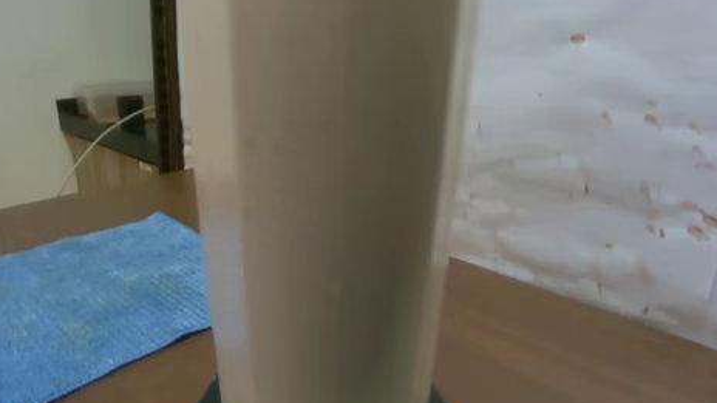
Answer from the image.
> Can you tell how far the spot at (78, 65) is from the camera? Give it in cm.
Roughly 151.3 cm.
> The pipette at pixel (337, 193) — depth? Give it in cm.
5.2 cm.
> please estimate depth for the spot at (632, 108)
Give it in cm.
I'd say 46.3 cm.
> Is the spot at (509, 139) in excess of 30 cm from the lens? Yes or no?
yes
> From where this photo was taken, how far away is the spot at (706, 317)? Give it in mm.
Close to 455 mm.
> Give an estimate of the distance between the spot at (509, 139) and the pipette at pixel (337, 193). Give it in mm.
It comes to 518 mm.
